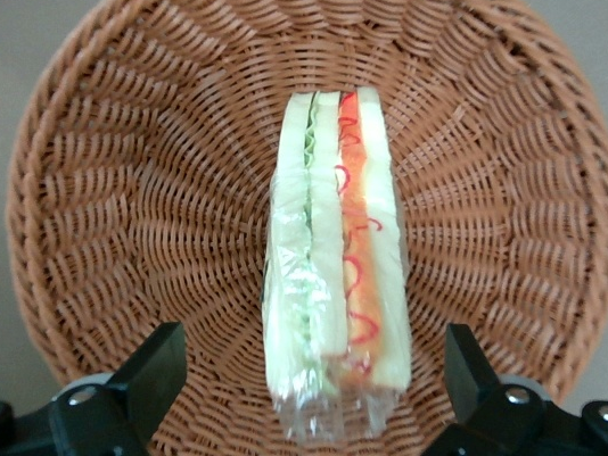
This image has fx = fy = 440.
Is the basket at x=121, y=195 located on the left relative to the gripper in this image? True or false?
true

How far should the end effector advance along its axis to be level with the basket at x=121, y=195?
9.5 cm.

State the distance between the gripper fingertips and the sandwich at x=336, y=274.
Around 2.4 cm, I'd say.

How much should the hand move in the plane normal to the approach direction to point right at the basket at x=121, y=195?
Move 11.9 cm to the left and 3.4 cm up.

